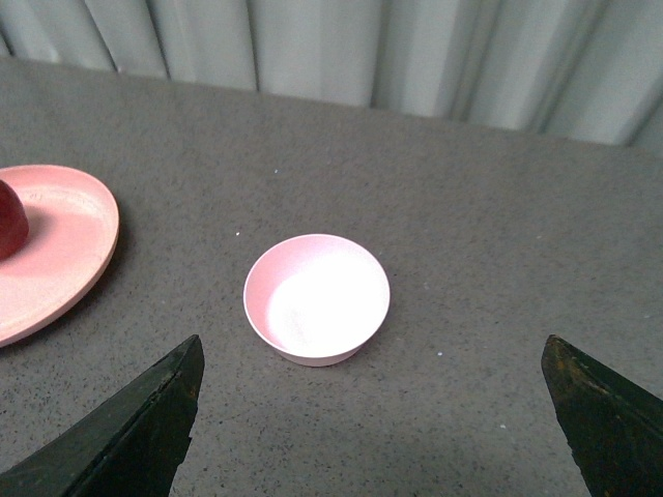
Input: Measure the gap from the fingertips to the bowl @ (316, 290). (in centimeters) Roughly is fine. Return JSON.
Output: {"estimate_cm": 30}
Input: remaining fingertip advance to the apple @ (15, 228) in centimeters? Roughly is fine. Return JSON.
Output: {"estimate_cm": 28}
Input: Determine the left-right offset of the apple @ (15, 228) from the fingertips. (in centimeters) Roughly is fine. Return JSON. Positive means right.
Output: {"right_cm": -31}
